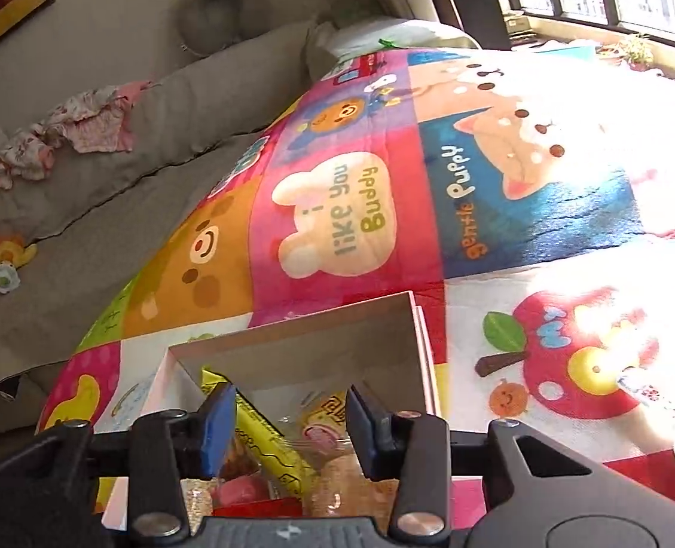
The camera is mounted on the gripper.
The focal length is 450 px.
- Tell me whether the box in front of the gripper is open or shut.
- The box is open, with its contents showing.
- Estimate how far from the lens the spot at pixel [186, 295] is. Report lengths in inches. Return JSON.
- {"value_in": 19.4}
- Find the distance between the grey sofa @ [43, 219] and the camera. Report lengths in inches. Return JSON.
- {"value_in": 53.5}
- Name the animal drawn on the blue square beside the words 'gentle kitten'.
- The words are actually 'gentle puppy', beside a cartoon puppy.
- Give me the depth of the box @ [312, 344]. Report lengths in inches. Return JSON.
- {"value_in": 12.7}
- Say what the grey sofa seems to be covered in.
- The sofa seems to be covered in a soft fabric.
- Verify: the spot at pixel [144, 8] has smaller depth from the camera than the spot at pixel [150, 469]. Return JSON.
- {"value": false}
